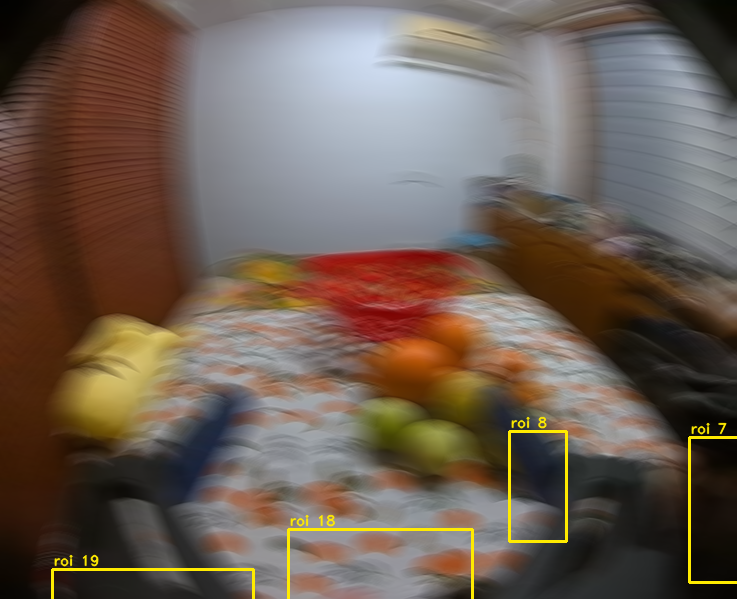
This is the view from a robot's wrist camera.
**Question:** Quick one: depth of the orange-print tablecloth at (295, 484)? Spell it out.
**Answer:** Twenty-two centimetres

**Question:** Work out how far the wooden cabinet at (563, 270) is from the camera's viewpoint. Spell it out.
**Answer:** One hundred thirty-six centimetres

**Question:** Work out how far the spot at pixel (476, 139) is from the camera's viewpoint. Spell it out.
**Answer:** One hundred ninety-nine centimetres

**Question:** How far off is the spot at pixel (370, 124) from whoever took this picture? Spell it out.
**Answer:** One hundred eighty-seven centimetres

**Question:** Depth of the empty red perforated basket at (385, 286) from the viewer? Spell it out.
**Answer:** Fifty-five centimetres

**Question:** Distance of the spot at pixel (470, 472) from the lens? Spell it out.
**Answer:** Twenty-three centimetres

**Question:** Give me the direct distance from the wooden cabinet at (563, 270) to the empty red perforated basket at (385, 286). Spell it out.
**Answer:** One hundred thirty-nine centimetres

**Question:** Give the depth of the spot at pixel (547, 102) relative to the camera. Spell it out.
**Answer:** One hundred forty-eight centimetres

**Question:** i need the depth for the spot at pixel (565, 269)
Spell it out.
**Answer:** One hundred thirty-three centimetres

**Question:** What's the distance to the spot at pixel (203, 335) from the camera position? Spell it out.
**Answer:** Forty-five centimetres

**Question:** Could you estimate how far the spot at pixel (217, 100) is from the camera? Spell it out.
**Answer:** One hundred fifty-five centimetres

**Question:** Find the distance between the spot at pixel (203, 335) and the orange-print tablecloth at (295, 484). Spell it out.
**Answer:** Thirty-four centimetres

